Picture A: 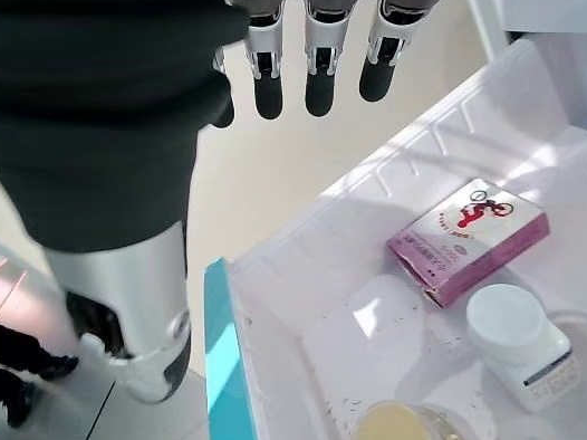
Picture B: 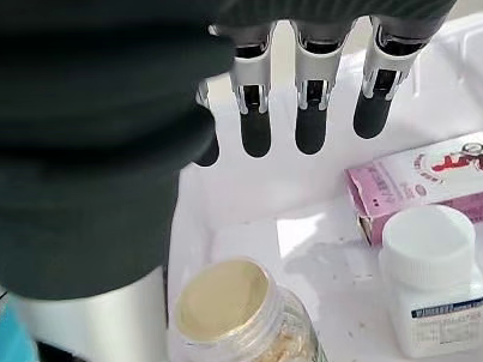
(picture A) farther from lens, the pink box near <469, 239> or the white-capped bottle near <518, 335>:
the pink box
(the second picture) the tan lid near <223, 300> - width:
3.4 centimeters
